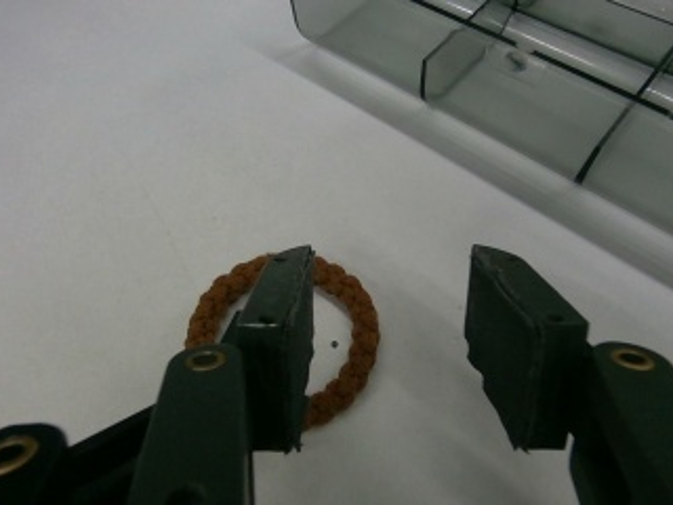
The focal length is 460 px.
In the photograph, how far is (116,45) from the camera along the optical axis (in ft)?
0.667

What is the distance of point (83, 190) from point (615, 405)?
171mm

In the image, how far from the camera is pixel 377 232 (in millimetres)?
145

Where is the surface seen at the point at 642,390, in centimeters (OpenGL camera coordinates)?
(4.0, -1.8, -5.7)

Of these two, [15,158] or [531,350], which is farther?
[15,158]

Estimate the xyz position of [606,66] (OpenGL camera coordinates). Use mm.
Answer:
(98, 68, -161)

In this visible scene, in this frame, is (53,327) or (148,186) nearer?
(53,327)

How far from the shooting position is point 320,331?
131 millimetres

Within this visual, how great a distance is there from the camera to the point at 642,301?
0.411 feet

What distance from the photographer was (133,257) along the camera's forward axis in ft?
0.489

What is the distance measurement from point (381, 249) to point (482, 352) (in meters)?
0.059

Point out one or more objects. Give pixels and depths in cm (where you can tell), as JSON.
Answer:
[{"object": "bracelet", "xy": [360, 325]}, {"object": "compartment box", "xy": [644, 158], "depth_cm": 14.4}]

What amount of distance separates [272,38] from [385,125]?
0.070 metres

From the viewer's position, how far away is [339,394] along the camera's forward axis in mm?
119

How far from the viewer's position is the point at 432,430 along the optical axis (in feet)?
0.378

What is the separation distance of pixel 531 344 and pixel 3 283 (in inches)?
6.24

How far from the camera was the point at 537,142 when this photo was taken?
15.0 cm
